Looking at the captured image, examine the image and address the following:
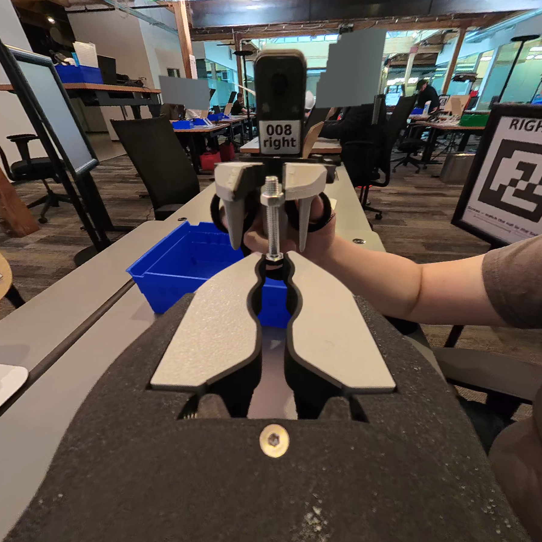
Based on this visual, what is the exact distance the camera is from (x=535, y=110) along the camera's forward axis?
49.2cm

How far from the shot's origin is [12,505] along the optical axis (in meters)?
0.246

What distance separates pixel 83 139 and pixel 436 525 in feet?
3.921

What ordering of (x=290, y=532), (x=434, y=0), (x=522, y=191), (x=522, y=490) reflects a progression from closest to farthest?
1. (x=290, y=532)
2. (x=522, y=490)
3. (x=522, y=191)
4. (x=434, y=0)

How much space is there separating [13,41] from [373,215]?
5.892m

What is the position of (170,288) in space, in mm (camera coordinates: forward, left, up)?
(409, 166, -30)

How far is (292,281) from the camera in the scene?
0.336ft

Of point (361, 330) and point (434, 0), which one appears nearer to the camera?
point (361, 330)

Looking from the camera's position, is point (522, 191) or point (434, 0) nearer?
point (522, 191)

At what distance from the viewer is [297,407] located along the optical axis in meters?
0.314

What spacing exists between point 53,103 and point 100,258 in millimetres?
516

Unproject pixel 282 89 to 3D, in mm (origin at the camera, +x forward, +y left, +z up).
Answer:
(209, -10, 156)

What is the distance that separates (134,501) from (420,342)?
44.6cm

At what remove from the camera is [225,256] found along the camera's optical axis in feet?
1.947

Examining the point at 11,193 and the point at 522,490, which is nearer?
the point at 522,490

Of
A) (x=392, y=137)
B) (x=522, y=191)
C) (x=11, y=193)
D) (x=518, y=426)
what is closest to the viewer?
(x=518, y=426)

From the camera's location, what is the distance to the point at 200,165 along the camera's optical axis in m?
4.625

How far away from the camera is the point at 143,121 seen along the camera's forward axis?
1294 millimetres

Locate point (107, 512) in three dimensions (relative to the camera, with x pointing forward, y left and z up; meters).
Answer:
(0.041, 0.027, -0.040)

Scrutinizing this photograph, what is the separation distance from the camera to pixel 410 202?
2.949m

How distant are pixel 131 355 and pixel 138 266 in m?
0.401

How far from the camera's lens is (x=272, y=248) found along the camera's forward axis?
0.408 feet

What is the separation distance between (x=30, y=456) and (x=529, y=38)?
24.491 ft
